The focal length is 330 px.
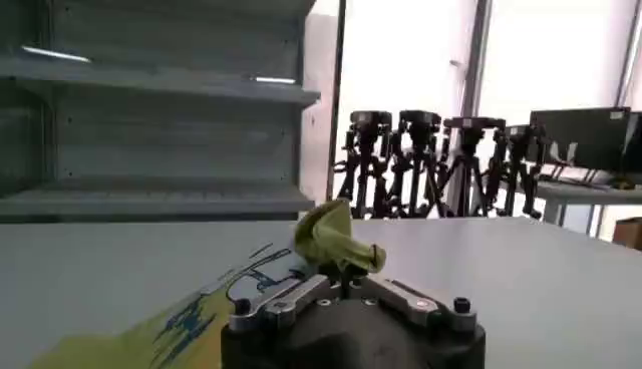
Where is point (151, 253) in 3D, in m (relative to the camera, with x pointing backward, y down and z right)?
(-0.459, 0.090, -0.237)

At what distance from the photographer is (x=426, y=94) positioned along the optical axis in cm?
187.2

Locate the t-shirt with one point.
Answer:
[336,240]

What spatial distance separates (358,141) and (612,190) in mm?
1385

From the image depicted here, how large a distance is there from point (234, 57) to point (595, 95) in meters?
2.420

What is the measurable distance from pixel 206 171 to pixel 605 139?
198.0cm

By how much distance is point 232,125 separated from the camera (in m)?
1.356

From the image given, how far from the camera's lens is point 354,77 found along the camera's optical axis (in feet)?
5.585

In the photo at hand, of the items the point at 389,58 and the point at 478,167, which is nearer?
the point at 478,167

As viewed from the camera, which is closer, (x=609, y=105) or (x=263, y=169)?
(x=263, y=169)

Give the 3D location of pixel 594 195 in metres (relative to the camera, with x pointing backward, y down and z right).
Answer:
(-1.537, 0.030, 1.275)

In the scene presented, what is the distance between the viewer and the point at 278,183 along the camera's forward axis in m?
1.397

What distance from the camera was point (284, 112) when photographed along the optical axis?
1.411 meters

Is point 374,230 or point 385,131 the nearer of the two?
point 374,230

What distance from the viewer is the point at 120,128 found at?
4.064ft

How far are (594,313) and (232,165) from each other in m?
1.241

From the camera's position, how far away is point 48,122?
3.810ft

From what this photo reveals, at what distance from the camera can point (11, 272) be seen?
381 millimetres
